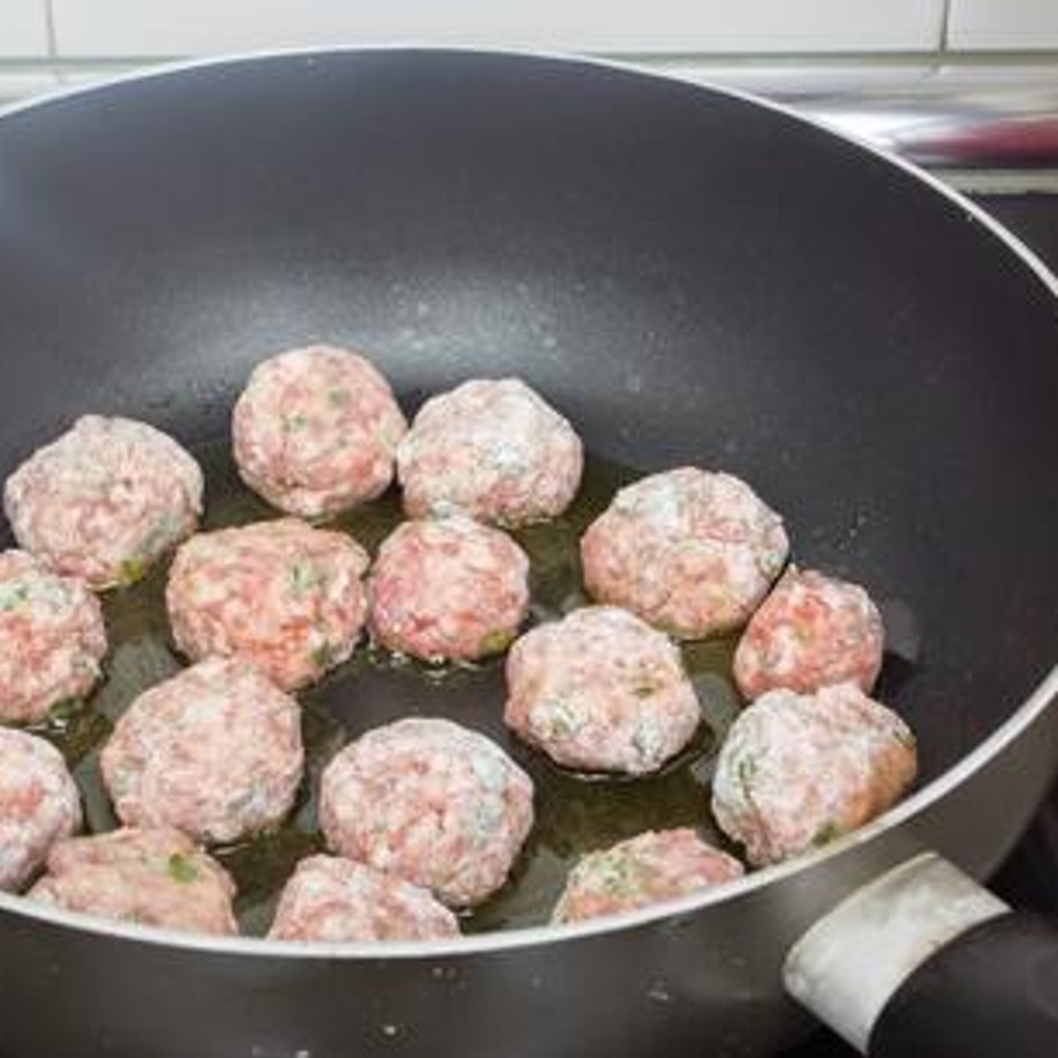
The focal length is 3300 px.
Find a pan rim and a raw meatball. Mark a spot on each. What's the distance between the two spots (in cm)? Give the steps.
Pan rim: at (364, 949), depth ~ 55.1 cm
Raw meatball: at (430, 807), depth ~ 67.2 cm
Offset across the image ~ 1.9 cm
Depth offset = 67.2 - 55.1 = 12.1 cm
Total distance = sqrt(offset across the image**2 + depth offset**2) = sqrt(1.9**2 + 12.1**2) = 12.2 cm
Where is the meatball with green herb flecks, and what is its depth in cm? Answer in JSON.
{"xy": [140, 879], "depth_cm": 64.8}
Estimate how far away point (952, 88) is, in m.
0.835
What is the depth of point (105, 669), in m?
0.741
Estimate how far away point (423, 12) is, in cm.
84.0
